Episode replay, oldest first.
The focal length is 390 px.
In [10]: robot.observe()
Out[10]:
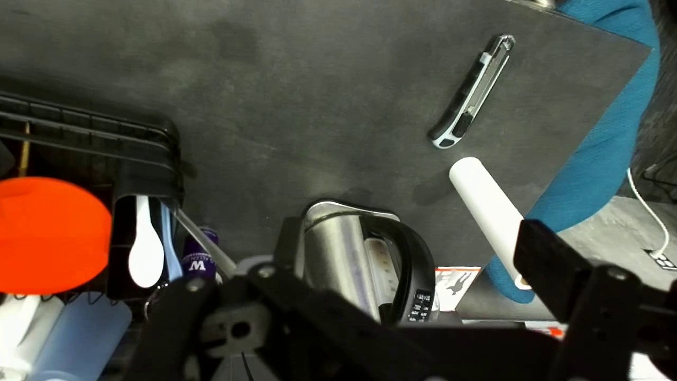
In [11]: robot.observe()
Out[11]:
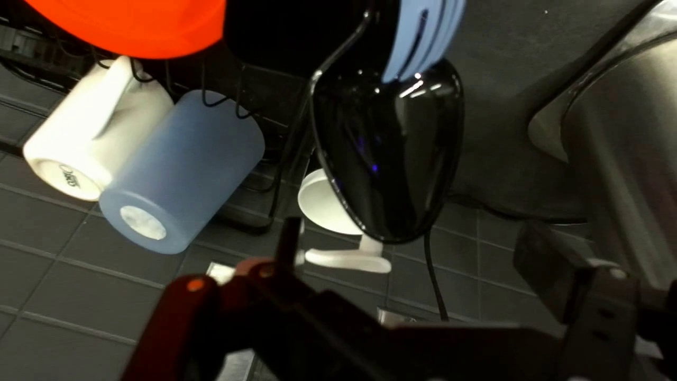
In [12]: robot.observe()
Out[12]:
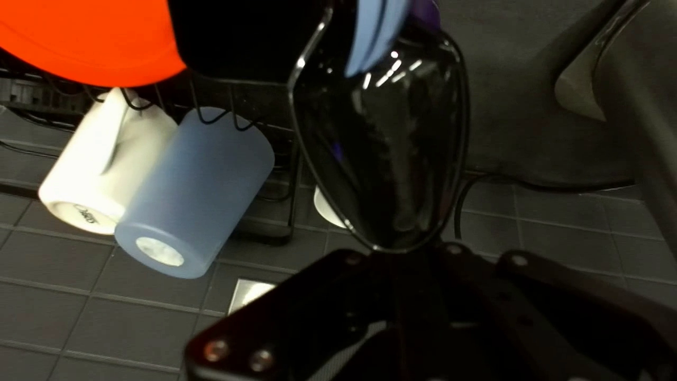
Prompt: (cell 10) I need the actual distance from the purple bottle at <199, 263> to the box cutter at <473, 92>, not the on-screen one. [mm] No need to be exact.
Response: ~441 millimetres.

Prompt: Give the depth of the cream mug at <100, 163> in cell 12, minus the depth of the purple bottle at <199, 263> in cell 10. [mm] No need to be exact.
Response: -265 millimetres.

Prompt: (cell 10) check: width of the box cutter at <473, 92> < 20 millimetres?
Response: No.

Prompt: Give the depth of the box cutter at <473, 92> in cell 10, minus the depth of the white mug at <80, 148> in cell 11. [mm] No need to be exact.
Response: 223 millimetres.

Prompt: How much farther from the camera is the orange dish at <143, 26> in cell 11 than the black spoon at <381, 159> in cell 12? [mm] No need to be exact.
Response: 131 millimetres.

